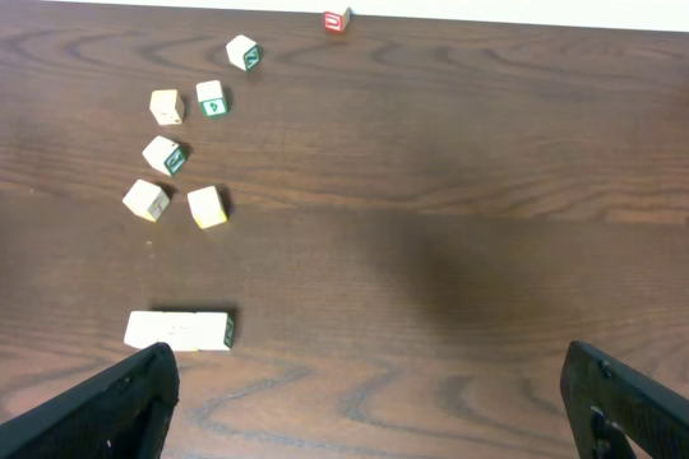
How wide is the bird block at (146, 199) where the fingers would close on it? Use cm. Leave out the unit. 3.8
What's the depth to the dog block at (243, 49)? Use cm. Leave out the unit. 55.4
